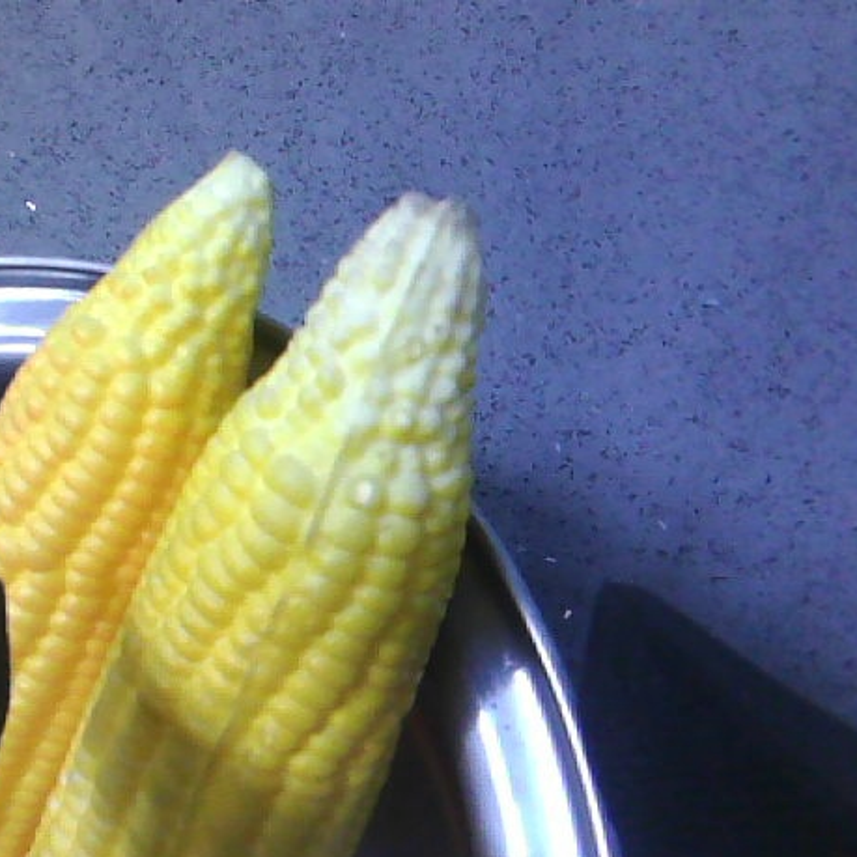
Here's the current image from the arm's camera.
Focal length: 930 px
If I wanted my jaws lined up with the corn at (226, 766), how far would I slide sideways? 0.011 meters to the left.
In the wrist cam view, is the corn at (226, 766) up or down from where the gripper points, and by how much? 0.019 meters down.
